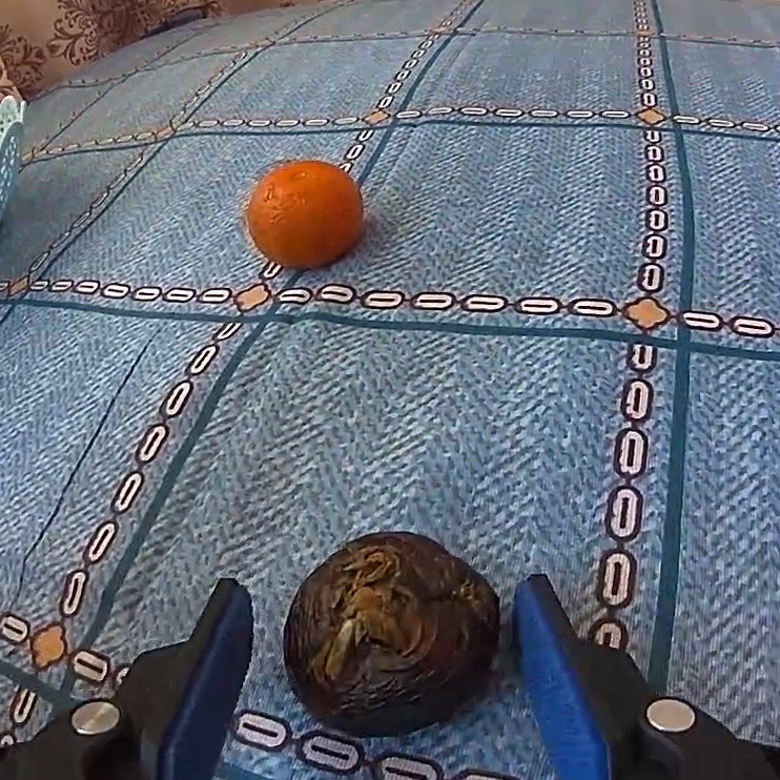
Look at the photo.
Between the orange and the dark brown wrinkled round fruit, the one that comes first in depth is the dark brown wrinkled round fruit.
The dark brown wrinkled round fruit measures 3.9 cm across.
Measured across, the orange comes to 3.9 cm.
